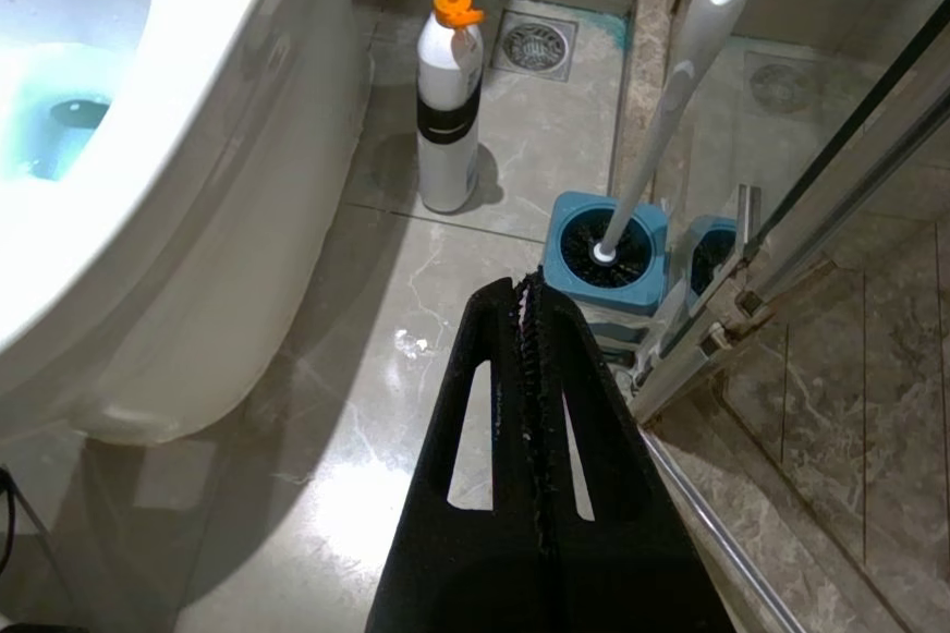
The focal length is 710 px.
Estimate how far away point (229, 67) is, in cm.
38.4
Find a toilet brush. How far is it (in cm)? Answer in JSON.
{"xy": [604, 247], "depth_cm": 59.2}
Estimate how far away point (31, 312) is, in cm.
31.5
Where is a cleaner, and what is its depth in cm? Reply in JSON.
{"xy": [449, 40], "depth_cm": 58.9}
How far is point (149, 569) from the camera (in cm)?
66.1
